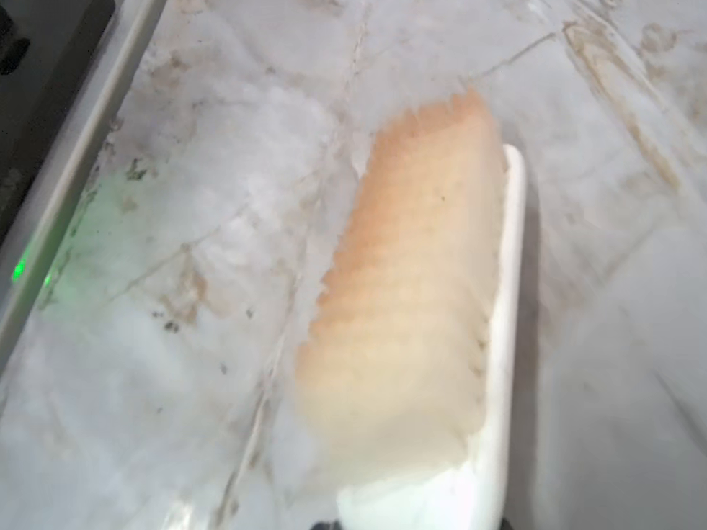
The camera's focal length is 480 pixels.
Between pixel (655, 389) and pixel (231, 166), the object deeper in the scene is pixel (231, 166).
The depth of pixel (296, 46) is 17.9 cm.
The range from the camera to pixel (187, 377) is 12.4 cm.
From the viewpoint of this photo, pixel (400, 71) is 17.0 cm away.
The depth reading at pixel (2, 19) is 17.0 cm.
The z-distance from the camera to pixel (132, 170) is 15.6 cm.
